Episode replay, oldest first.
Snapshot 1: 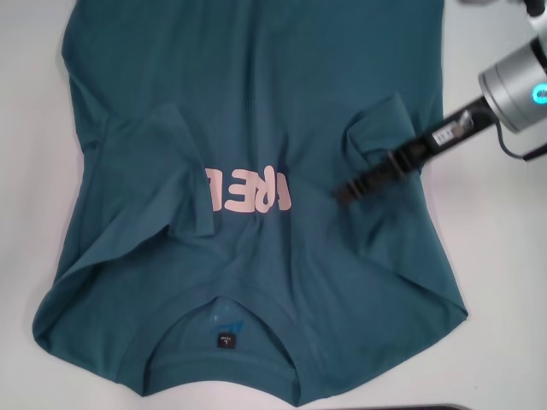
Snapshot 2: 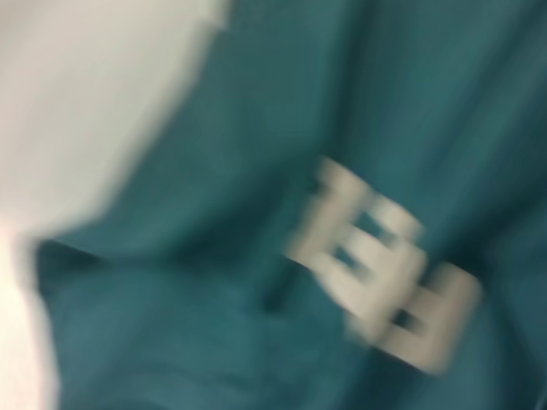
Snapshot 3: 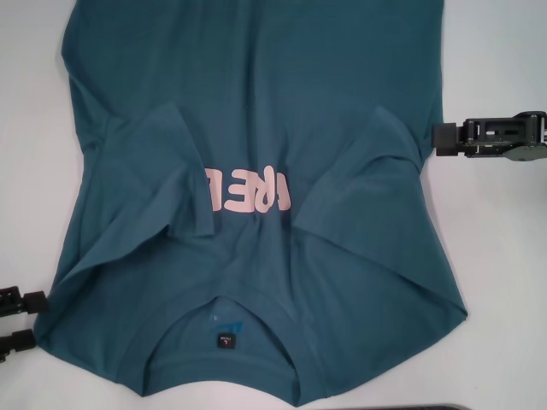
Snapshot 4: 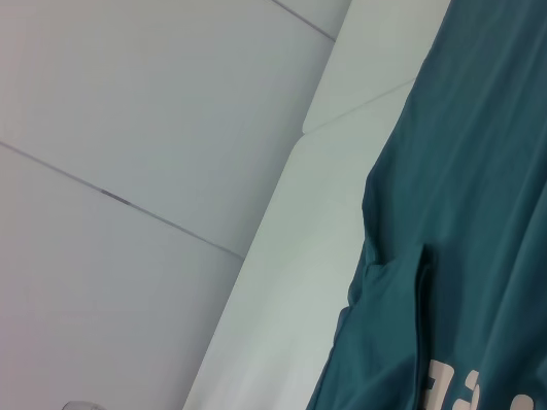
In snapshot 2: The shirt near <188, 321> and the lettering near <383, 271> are 0.13 m apart.
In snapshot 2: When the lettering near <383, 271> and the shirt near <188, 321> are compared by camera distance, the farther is the shirt.
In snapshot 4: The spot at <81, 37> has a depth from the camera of 0.92 m.
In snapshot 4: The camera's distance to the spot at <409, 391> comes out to 0.43 m.
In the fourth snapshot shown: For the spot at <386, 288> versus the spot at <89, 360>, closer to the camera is the spot at <386, 288>.
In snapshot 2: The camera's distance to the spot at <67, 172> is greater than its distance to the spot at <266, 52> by 0.12 m.
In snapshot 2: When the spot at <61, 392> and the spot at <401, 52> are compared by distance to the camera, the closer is the spot at <401, 52>.
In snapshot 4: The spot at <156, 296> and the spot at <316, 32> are 0.50 m apart.
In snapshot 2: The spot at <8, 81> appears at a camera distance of 0.60 m.
